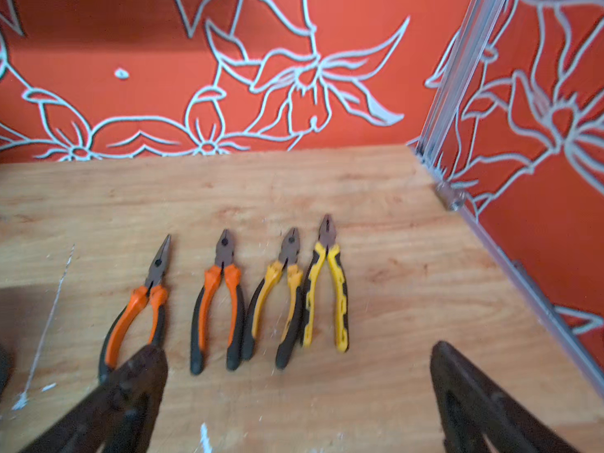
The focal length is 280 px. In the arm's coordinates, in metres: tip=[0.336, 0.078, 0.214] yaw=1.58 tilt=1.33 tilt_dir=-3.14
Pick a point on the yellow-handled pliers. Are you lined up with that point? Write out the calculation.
Yellow-handled pliers: at (326, 248)
Spot straight below the gripper: below the image
Offset right in the image ≈ 0.045 m
Offset up in the image ≈ 0.206 m
Image right, in the arm's axes = (cos(yaw), sin(yaw)) = (cos(1.58), sin(1.58)) = (-0.009, 1.000)
Image up, in the arm's axes = (-sin(yaw), cos(yaw)) = (-1.000, -0.009)
Move = offset right * image right + offset up * image up = 0.045 * (-0.009, 1.000) + 0.206 * (-1.000, -0.009) = (-0.206, 0.043) m
New position = tip + move = (0.336, 0.078) + (-0.206, 0.043) = (0.130, 0.121) m
Distance to move = sqrt((-0.206)^2 + 0.043^2) = 0.210 m
Lined up (within 0.02 m)? 0.210 >= 0.02, so no
